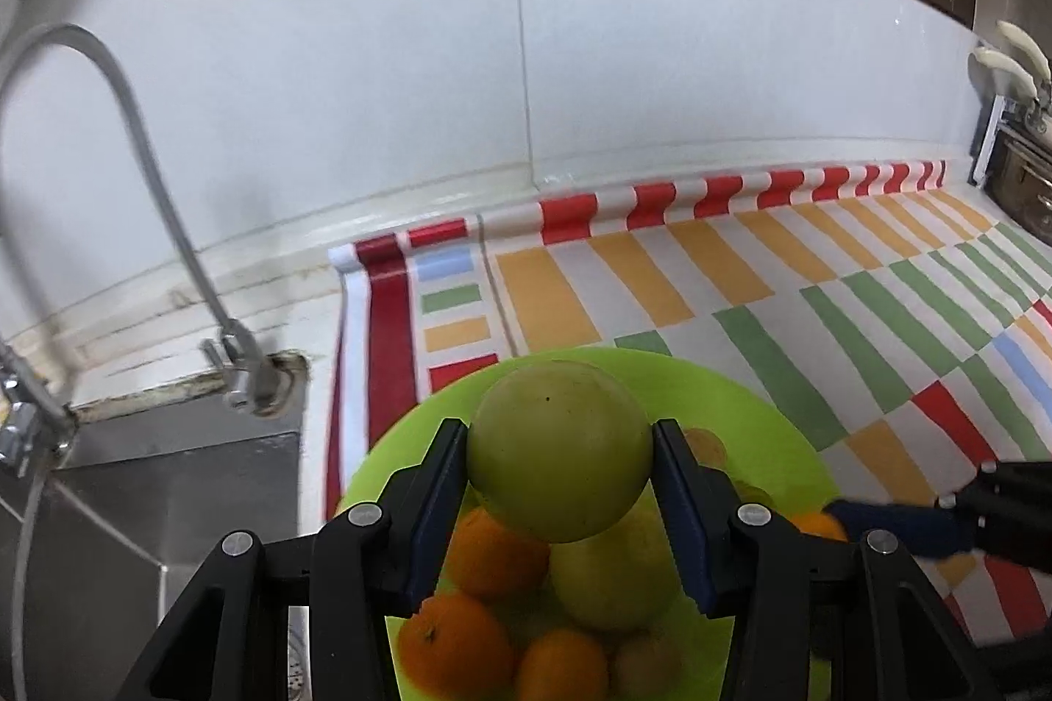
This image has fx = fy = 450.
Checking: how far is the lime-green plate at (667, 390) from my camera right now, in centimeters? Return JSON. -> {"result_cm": 21.7}
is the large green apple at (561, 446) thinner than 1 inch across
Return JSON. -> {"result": false}
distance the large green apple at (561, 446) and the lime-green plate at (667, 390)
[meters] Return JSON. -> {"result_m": 0.135}
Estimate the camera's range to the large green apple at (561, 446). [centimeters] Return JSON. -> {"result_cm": 9.4}
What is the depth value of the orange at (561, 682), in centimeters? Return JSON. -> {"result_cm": 10.8}
